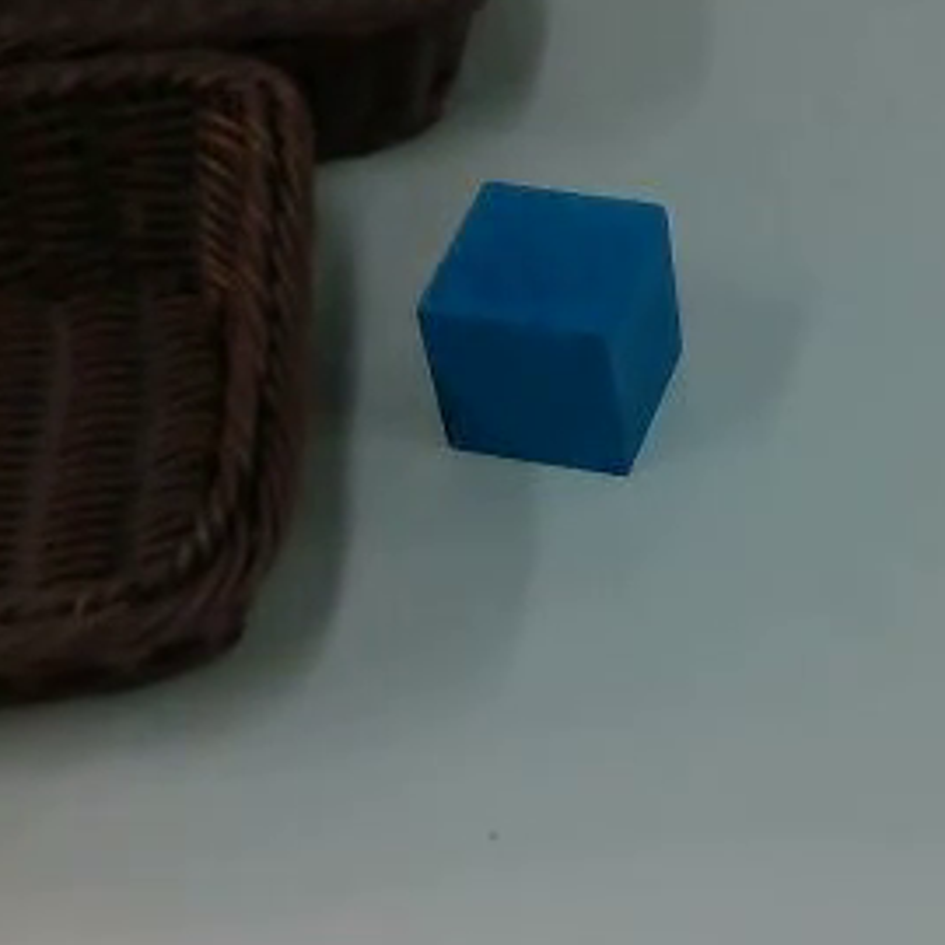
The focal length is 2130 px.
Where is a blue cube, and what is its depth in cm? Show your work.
Pixel: (547, 327)
Edges: (531, 459), (569, 193)
Span in the image = sqrt((569 - 531)^2 + (459 - 193)^2) = 269 px
Actual span ≈ 6.7 cm
Depth = focal length * actual span / span in the image = 2130 * 6.7 / 269 = 53.1 cm
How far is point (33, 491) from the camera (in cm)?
52.8
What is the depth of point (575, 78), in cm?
64.6
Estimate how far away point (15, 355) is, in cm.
56.1
